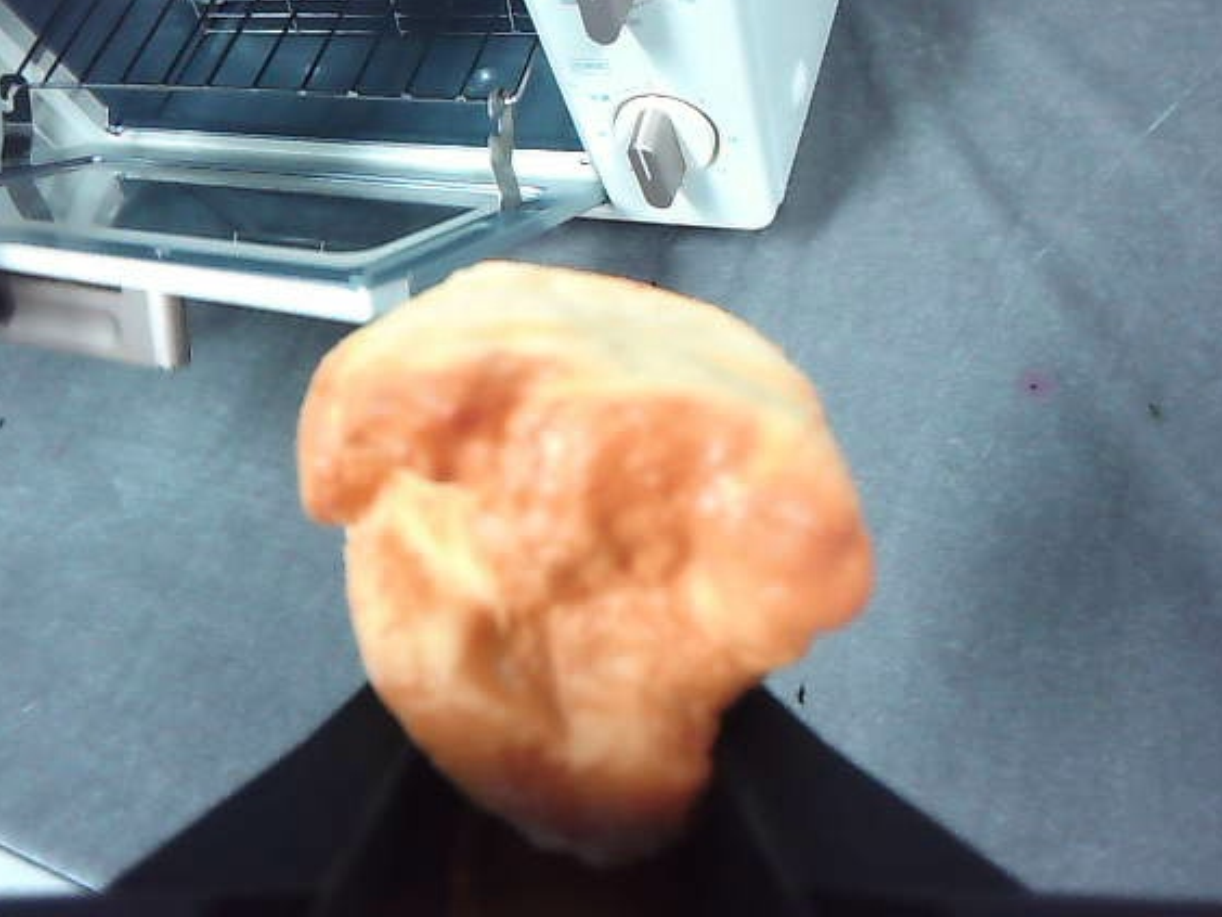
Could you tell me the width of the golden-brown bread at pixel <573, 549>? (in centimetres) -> about 4.5 cm
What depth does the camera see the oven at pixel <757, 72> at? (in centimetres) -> about 30.4 cm
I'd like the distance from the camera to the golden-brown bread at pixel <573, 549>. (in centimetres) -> about 7.5 cm
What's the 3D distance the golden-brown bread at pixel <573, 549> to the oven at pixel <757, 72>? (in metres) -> about 0.262 m
